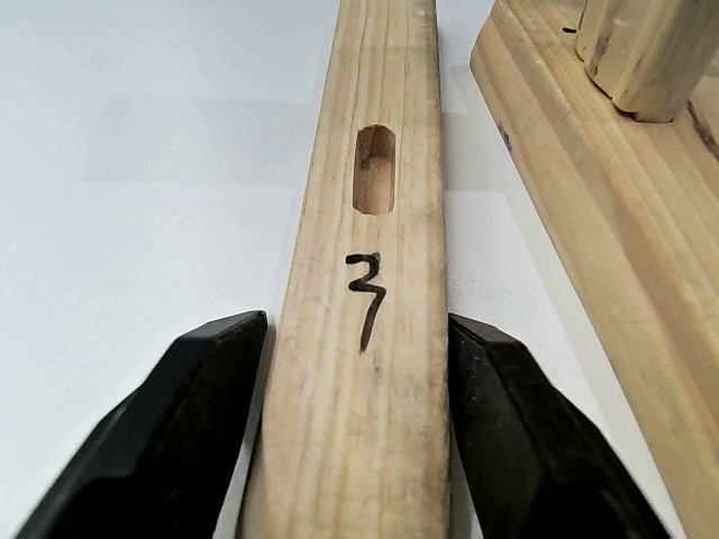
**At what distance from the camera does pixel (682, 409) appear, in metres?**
0.081 metres

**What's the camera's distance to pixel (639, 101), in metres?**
0.109 metres

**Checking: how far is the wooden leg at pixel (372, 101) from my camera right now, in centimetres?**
11.5 centimetres

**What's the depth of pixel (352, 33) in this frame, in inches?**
5.2 inches

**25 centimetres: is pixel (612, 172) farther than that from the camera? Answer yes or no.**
No

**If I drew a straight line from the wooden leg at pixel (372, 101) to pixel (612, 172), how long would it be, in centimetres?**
7.8 centimetres

